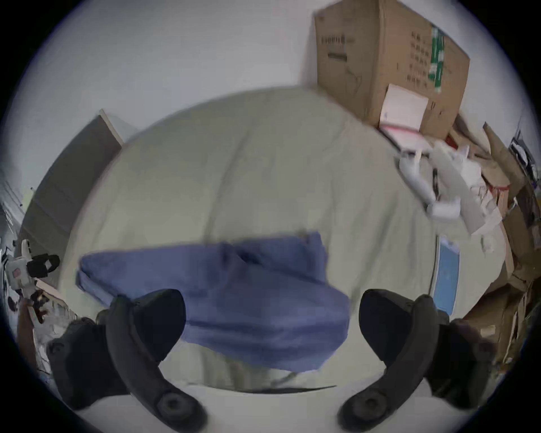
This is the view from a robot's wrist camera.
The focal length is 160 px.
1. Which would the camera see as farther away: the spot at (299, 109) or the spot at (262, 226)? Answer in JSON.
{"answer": "spot at (299, 109)"}
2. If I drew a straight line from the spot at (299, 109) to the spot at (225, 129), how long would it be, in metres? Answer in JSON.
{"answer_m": 0.278}
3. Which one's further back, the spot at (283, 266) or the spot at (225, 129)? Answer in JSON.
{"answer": "spot at (225, 129)"}
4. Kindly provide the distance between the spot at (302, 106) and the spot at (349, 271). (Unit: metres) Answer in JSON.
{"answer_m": 0.586}
